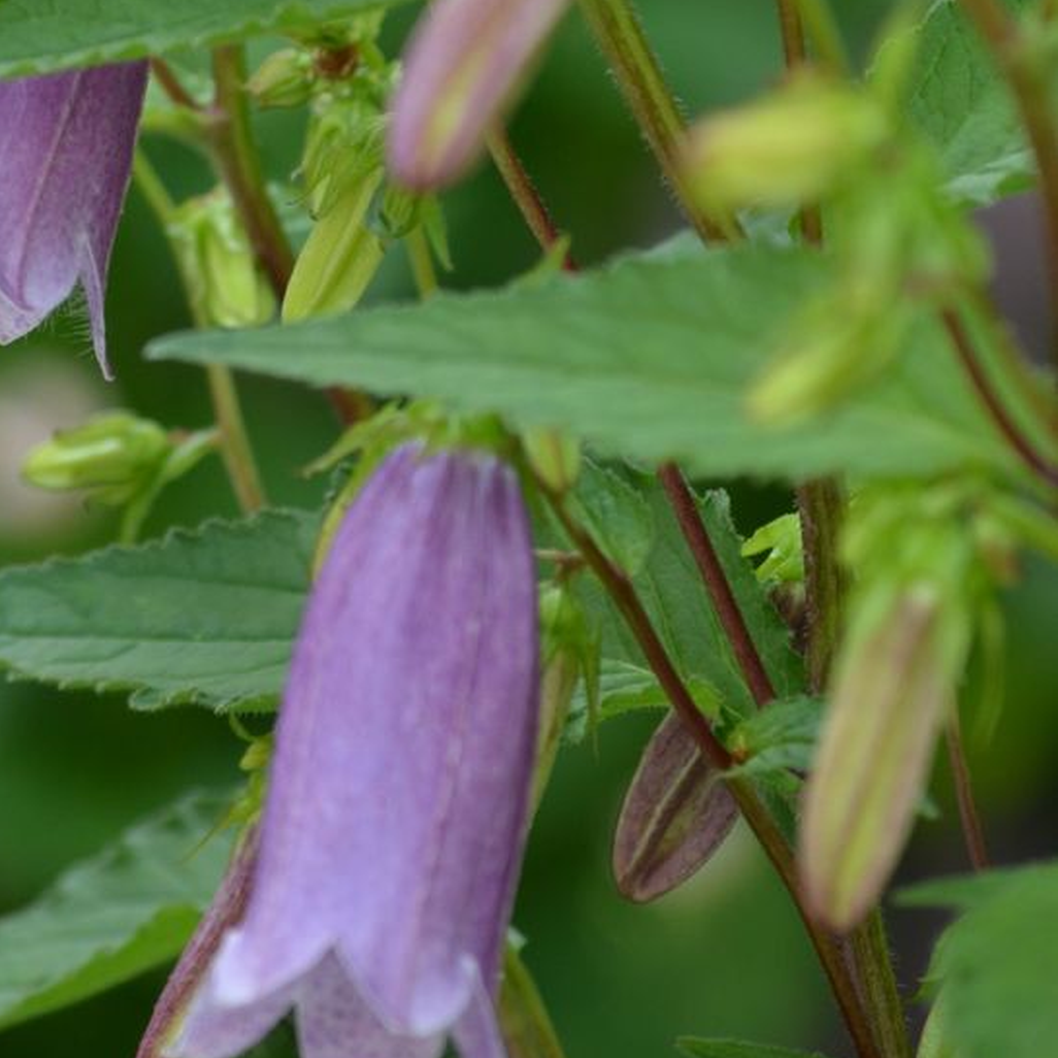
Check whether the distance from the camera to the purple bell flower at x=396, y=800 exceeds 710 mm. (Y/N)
N
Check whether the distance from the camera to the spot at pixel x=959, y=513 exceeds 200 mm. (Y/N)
Y
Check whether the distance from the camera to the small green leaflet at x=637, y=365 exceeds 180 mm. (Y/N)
Y
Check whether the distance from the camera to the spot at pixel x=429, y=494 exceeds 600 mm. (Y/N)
N
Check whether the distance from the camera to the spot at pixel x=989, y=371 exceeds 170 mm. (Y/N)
Y
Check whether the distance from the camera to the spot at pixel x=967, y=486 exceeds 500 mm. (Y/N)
N
